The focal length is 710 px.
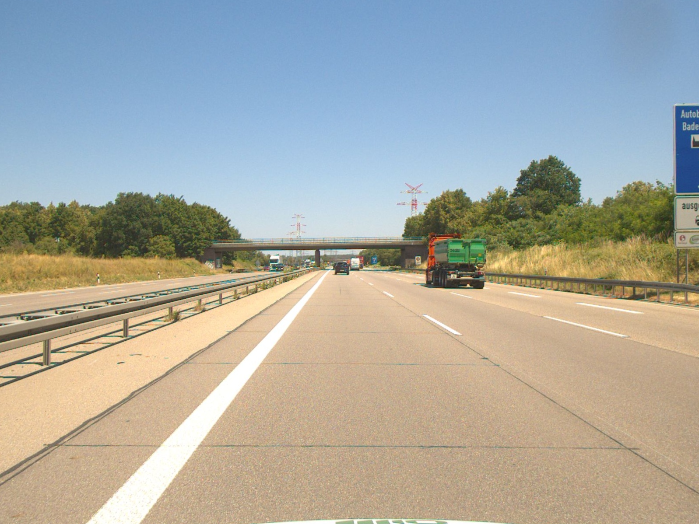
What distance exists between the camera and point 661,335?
15798 millimetres

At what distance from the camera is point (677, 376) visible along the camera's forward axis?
9.82 m

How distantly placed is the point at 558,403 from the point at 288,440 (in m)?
3.37

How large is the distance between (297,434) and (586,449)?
2474 mm

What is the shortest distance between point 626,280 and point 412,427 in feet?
106

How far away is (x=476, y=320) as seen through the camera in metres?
19.4

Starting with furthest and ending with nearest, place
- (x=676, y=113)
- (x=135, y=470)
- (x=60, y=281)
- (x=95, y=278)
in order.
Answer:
(x=95, y=278)
(x=60, y=281)
(x=676, y=113)
(x=135, y=470)

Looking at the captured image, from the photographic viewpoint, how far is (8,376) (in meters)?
9.58

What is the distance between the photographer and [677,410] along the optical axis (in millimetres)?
7581

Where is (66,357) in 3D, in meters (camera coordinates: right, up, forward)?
(-4.57, -1.47, 11.44)

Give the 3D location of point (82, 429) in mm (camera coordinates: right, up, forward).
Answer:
(-2412, -1443, 6411)

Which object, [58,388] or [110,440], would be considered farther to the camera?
[58,388]

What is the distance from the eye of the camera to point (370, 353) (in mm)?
12071

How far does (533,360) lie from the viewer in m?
11.5

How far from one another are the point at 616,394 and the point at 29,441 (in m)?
6.39

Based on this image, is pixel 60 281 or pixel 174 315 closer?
pixel 174 315

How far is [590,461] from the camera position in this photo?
220 inches

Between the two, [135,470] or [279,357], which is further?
[279,357]

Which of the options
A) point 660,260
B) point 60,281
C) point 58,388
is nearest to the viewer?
point 58,388

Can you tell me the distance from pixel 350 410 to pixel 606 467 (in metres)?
2.76

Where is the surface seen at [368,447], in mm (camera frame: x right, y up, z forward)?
(156, -1470, 5875)

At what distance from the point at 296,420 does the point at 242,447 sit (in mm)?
1059

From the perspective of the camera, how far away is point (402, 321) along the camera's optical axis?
18.7 meters
